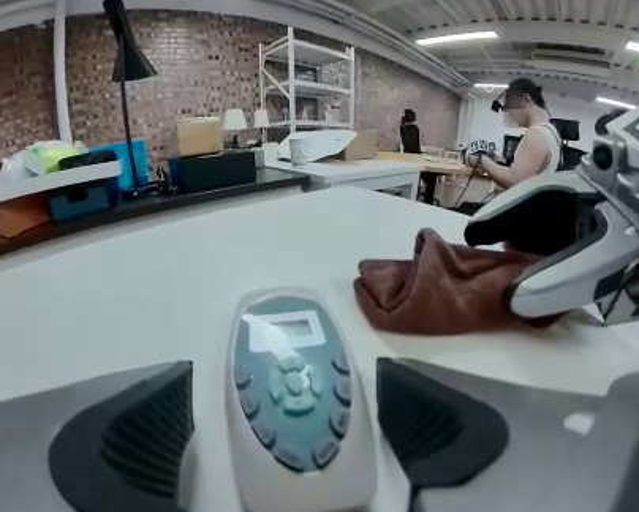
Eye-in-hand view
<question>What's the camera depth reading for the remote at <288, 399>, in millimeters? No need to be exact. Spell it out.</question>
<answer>Seventy-four millimetres.</answer>
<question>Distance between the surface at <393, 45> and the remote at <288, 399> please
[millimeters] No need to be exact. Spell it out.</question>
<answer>Four thousand eight hundred ninety millimetres.</answer>
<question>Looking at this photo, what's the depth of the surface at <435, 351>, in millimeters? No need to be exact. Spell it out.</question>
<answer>One hundred thirty-three millimetres.</answer>
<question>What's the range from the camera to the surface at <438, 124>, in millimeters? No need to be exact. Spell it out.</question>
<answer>Five thousand one hundred thirty-six millimetres.</answer>
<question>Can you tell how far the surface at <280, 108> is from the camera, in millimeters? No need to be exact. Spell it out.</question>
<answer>Two thousand six hundred eighty-one millimetres.</answer>
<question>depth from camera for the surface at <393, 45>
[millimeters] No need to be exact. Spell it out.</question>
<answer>Three thousand one hundred seventy-nine millimetres.</answer>
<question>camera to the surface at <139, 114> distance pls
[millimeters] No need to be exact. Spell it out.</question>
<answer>One thousand seven hundred sixty-nine millimetres.</answer>
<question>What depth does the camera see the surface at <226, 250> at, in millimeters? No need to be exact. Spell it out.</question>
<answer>Two hundred thirty-five millimetres.</answer>
